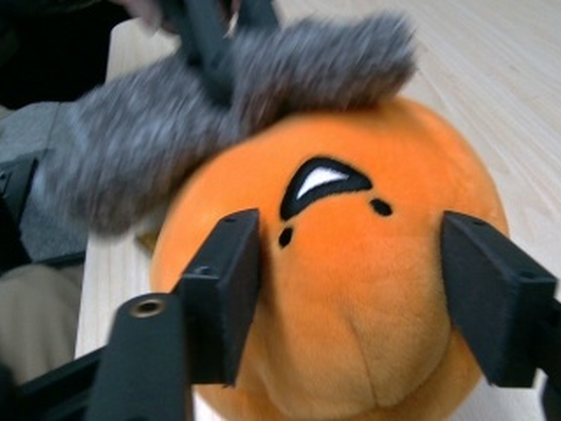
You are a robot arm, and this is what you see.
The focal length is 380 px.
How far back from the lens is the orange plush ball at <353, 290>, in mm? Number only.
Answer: 81
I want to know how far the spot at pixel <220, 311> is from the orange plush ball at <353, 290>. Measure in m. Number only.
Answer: 0.030
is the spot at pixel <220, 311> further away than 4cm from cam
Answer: yes
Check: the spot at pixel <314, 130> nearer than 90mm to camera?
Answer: no
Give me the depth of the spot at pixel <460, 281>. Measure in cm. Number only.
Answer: 7.9
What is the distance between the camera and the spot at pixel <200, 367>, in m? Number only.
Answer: 0.069
